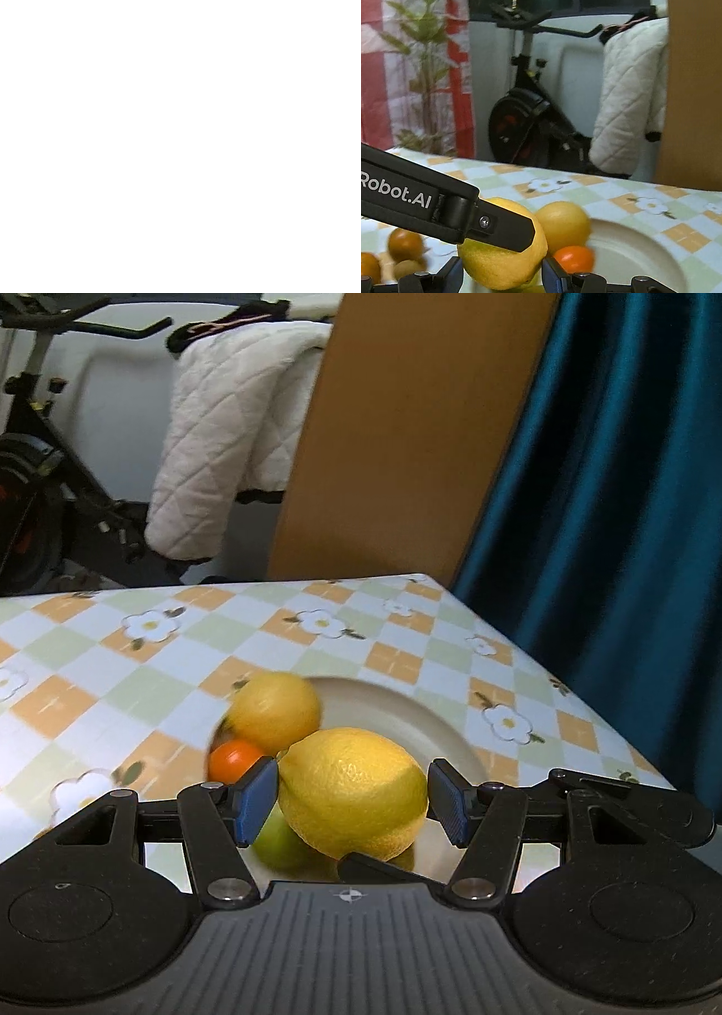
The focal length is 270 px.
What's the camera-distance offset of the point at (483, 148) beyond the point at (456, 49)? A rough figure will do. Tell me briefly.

Just about 53 centimeters.

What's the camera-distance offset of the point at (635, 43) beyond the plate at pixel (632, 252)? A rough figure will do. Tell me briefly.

Just about 48 centimeters.

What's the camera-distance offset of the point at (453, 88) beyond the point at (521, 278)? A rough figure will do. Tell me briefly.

Just about 99 centimeters.

